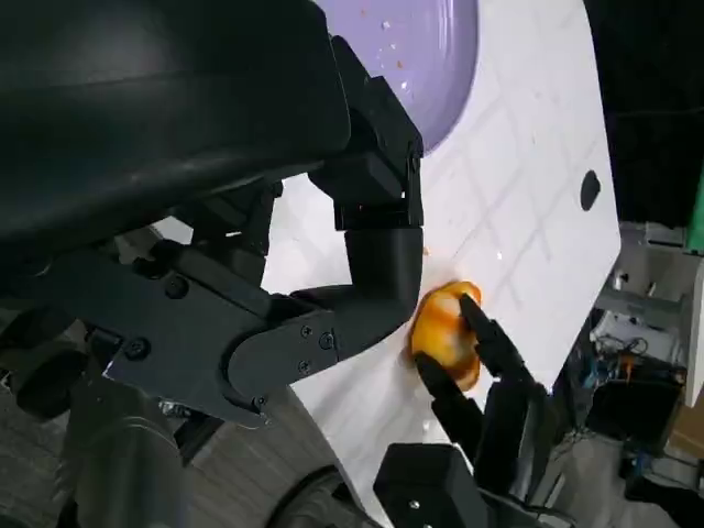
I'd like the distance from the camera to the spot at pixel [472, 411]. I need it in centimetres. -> I'd estimate 36.1 centimetres.
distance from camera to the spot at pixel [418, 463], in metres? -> 0.236 metres from the camera.
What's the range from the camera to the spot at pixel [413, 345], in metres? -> The depth is 0.398 metres.
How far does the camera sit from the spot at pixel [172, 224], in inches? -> 9.5 inches or so.
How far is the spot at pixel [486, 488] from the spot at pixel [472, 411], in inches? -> About 2.8 inches apart.
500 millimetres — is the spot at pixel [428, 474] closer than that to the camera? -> Yes
